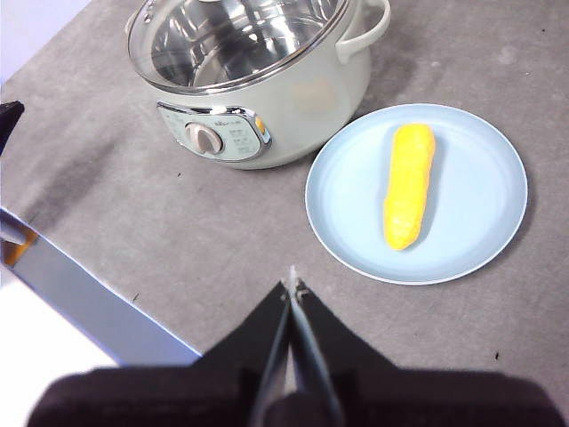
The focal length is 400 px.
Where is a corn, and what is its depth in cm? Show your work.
Location: (408, 186)
Edges: (398, 250), (416, 123)
Apparent span = √((416 - 398)² + (250 - 123)²) = 128 px
Physical span ≈ 12.6 cm
Distance from the camera = focal length × physical span / apparent span = 400 × 12.6 / 128 = 39.4 cm
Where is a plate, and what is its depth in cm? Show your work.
Location: (471, 190)
Edges: (305, 194), (527, 194)
Apparent span = 527 - 305 = 222 px
Physical span ≈ 19.9 cm
Distance from the camera = focal length × physical span / apparent span = 400 × 19.9 / 222 = 35.9 cm
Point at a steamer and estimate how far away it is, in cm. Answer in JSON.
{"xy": [268, 99], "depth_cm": 36.1}
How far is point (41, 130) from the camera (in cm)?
62.5
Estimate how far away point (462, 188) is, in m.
0.384
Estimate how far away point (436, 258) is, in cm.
35.9
